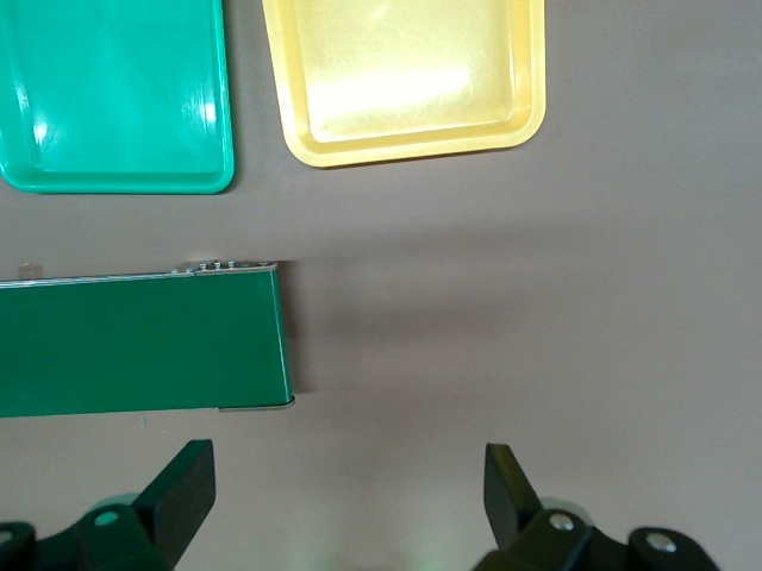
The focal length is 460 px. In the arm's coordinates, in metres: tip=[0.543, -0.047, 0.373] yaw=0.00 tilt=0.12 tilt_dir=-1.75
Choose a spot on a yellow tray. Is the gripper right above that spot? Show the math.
Yellow tray: at (385, 80)
Spot straight below the gripper: (378, 262)
Error right in the picture ≈ 0.009 m
Error up in the picture ≈ 0.194 m
Picture right, in the arm's axes = (cos(yaw), sin(yaw)) = (cos(0.00), sin(0.00)) = (1.000, 0.000)
Picture up, in the arm's axes = (-sin(yaw), cos(yaw)) = (0.000, 1.000)
Move = error right × picture right + error up × picture up = 0.009 × (1.000, 0.000) + 0.194 × (0.000, 1.000) = (0.009, 0.194) m
Target = tip + move = (0.543, -0.047) + (0.009, 0.194) = (0.552, 0.147) m
Length of the move = √(0.009² + 0.194²) = 0.194 m
Lined up (within 0.02 m)? 0.194 ≥ 0.02, so no
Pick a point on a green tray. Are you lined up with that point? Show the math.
Green tray: at (186, 338)
Spot straight below the gripper: (378, 262)
Error right in the picture ≈ -0.201 m
Error up in the picture ≈ -0.068 m
Picture right, in the arm's axes = (cos(yaw), sin(yaw)) = (cos(0.00), sin(0.00)) = (1.000, 0.000)
Picture up, in the arm's axes = (-sin(yaw), cos(yaw)) = (0.000, 1.000)
Move = error right × picture right + error up × picture up = -0.201 × (1.000, 0.000) + (-0.068) × (0.000, 1.000) = (-0.201, -0.068) m
Target = tip + move = (0.543, -0.047) + (-0.201, -0.068) = (0.342, -0.115) m
Length of the move = √((-0.201)² + (-0.068)²) = 0.212 m
Lined up (within 0.02 m)? 0.212 ≥ 0.02, so no
